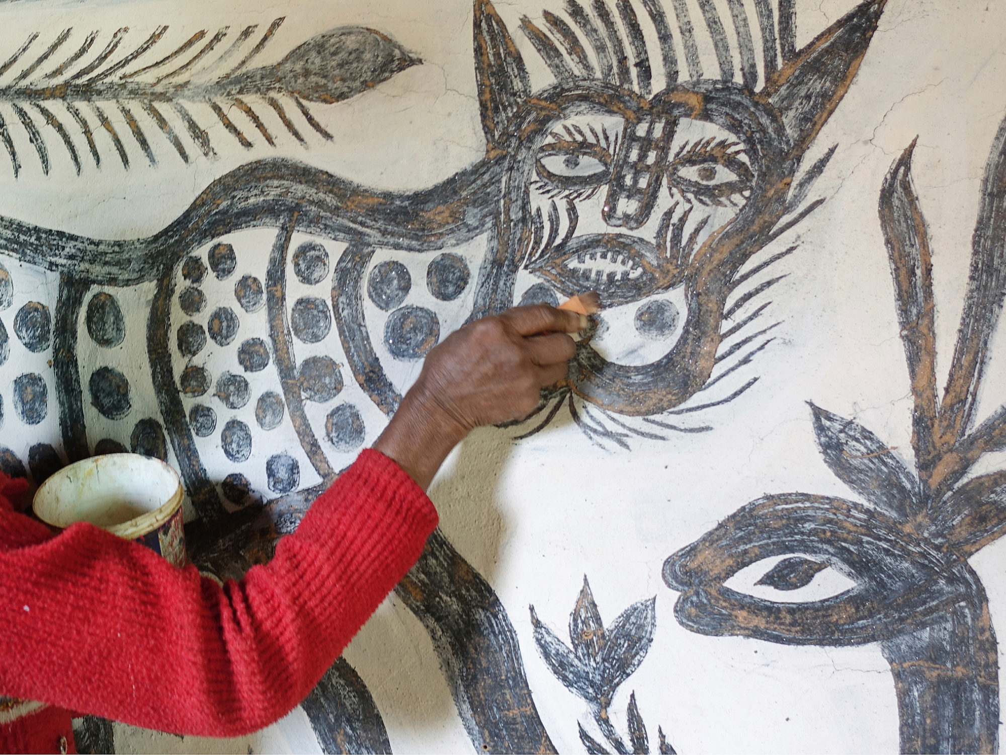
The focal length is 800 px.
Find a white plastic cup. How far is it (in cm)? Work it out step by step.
Location: (118, 500)
Opposite edges: (42, 484), (181, 514)
Apparent span = sqrt((181 - 42)**2 + (514 - 484)**2) = 142 px
Physical span ~ 10.0 cm
Depth = focal length * physical span / apparent span = 800 * 10.0 / 142 = 56.3 cm
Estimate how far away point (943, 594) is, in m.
0.46
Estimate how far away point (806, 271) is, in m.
0.47
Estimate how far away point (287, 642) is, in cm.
42.1
